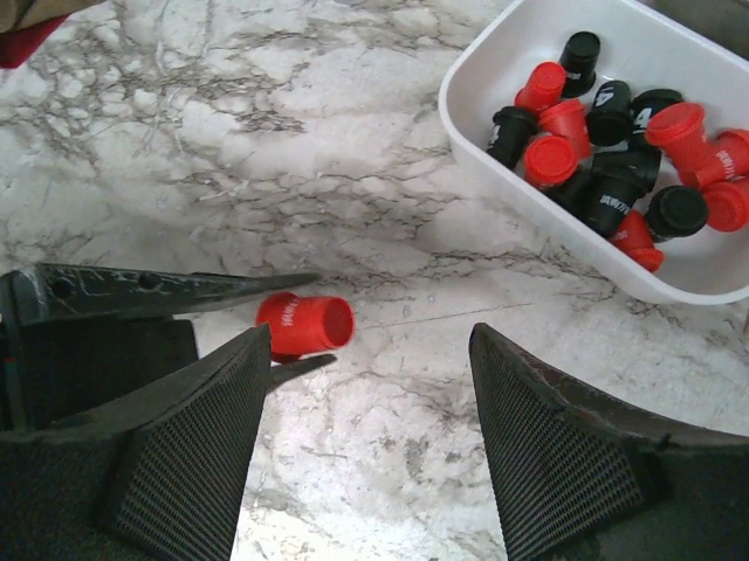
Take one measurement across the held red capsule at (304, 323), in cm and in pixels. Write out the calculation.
Physical span: about 2.8 cm
Edges: (303, 298), (307, 355)
Span in pixels = sqrt((307 - 303)^2 + (355 - 298)^2) = 57 px
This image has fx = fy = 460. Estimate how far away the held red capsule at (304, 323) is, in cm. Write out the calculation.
Depth = focal length * physical span / span in pixels = 460 * 2.8 / 57 = 22.6 cm
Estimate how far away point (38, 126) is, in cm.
45.2
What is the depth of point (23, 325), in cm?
16.5
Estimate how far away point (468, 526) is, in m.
0.319
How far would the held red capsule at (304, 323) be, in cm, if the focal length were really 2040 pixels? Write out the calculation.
Depth = focal length * physical span / span in pixels = 2040 * 2.8 / 57 = 100.2 cm
